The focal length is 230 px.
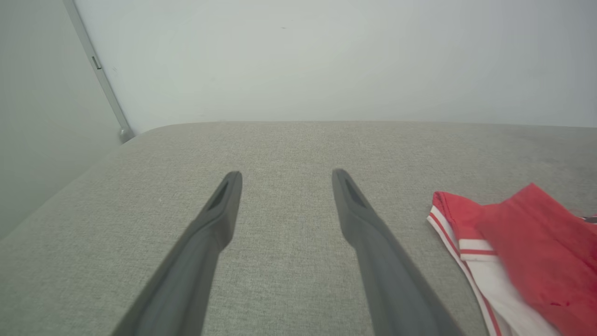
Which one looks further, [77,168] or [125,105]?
[125,105]

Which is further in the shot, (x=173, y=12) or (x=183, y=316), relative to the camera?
(x=173, y=12)

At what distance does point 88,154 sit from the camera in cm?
63.4

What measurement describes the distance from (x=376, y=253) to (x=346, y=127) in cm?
38.2

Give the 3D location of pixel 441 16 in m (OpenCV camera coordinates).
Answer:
(0.326, -0.328, 0.500)

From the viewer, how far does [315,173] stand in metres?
0.299

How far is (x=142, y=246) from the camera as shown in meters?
0.219

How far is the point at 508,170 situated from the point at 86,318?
1.557ft

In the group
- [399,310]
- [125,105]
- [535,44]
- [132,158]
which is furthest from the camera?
[125,105]

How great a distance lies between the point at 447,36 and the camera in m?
0.521

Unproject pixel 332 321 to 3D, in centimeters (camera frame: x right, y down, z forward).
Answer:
(2.5, 11.8, 16.4)

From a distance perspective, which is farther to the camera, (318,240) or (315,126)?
(315,126)

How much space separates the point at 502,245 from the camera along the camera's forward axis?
0.578 ft

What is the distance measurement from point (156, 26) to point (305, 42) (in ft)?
1.295

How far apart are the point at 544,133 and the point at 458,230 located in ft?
1.214

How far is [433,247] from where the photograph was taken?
0.205m

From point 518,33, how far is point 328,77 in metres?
0.451

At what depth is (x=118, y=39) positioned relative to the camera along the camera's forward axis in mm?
609

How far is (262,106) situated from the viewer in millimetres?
675

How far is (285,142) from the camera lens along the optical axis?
1.252 ft

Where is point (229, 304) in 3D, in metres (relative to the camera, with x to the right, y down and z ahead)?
(-0.053, 0.112, 0.174)

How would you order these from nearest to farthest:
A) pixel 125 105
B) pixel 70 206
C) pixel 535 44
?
1. pixel 70 206
2. pixel 535 44
3. pixel 125 105

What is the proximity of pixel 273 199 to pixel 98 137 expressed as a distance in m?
0.711
